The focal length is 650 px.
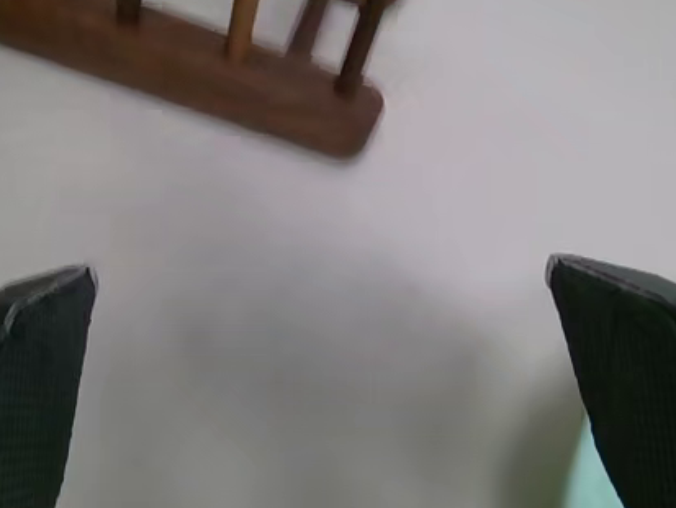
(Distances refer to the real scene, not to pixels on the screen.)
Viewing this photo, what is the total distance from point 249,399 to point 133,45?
4.64 inches

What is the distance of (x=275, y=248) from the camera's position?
185mm

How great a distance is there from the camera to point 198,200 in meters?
0.188

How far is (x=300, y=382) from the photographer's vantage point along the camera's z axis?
0.531ft

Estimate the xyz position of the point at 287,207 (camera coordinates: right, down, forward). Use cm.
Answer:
(-1.6, -1.4, 19.7)

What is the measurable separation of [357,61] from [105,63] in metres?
0.082

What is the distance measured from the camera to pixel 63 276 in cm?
9.0

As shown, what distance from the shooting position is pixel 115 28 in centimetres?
19.6

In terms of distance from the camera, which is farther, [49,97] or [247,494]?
[49,97]

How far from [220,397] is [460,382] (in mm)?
65

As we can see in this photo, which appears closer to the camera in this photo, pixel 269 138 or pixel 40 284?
pixel 40 284

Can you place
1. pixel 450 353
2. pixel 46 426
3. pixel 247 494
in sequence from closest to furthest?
pixel 46 426
pixel 247 494
pixel 450 353

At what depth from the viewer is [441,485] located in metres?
0.159

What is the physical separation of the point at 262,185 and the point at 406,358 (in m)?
0.068

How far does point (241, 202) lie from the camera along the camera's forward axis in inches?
7.59

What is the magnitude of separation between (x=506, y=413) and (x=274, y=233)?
0.080 m

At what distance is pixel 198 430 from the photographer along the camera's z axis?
14.3cm

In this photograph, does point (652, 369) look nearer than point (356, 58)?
Yes

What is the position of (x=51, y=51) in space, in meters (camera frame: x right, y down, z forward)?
(-0.094, -0.067, 0.201)

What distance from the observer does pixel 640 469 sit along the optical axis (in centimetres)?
8.3

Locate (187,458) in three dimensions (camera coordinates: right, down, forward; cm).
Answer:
(-3.3, 4.4, 13.8)

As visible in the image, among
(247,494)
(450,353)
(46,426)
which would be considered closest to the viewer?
(46,426)
